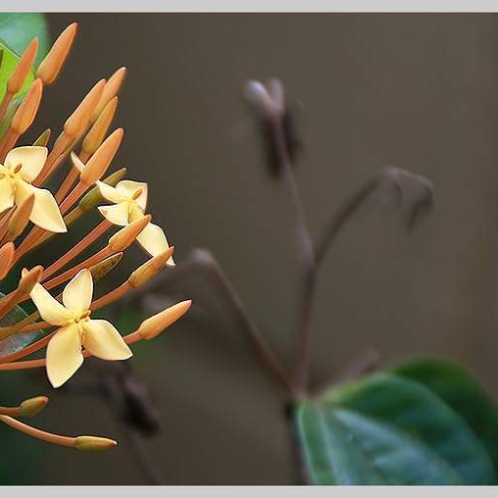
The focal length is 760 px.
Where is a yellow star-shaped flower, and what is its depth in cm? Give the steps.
Pixel: (75, 329)
Endpoints: (66, 285), (82, 362)
Size in pixels = sqrt((82 - 66)^2 + (362 - 285)^2) = 79 px
Actual size: about 1.5 cm
Depth = focal length * actual size / size in pixels = 760 * 1.5 / 79 = 14.4 cm
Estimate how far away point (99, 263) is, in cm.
16.4
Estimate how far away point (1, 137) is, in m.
0.174
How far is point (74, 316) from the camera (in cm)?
15.0
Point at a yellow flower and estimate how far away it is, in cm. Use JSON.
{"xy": [12, 184], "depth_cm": 15.3}
